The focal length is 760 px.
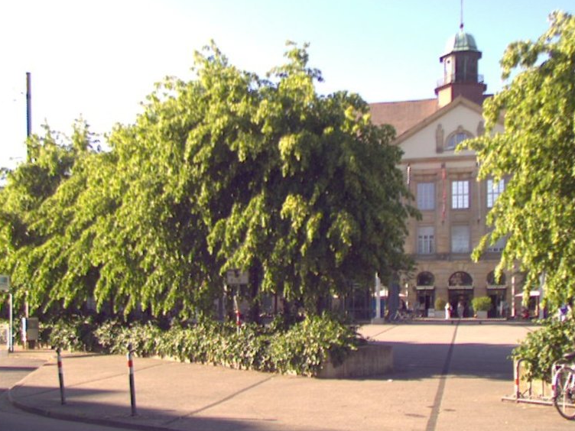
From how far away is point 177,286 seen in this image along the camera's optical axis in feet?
66.0

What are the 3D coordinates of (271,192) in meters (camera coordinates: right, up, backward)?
(-0.39, 0.48, -17.46)

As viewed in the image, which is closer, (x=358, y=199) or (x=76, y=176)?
(x=358, y=199)

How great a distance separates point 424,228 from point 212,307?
618cm

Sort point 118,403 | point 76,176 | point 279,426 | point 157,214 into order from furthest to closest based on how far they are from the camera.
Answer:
point 76,176, point 157,214, point 118,403, point 279,426

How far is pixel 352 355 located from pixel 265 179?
14.2 feet

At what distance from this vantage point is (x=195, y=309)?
2002cm

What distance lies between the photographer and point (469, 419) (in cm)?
1158

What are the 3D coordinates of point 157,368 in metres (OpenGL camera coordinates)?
(-3.85, -4.41, -22.12)

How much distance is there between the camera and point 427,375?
19278mm

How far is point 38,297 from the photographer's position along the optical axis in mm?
28176

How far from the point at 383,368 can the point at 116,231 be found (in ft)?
31.0

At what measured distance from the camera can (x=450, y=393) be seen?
15035 millimetres

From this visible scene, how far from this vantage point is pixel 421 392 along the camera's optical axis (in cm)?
1536

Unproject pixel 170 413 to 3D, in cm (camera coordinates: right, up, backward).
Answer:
(-205, -338, -1304)

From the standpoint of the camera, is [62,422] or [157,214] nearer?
[62,422]

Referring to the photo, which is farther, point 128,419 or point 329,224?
point 329,224

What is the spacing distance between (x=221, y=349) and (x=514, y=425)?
9.62 m

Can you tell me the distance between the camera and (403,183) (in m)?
17.8

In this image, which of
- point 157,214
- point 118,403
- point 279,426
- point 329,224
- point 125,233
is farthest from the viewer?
point 125,233

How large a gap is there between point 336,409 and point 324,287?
4.09 meters

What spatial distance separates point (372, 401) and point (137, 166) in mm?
10137

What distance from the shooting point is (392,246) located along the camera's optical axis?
680 inches
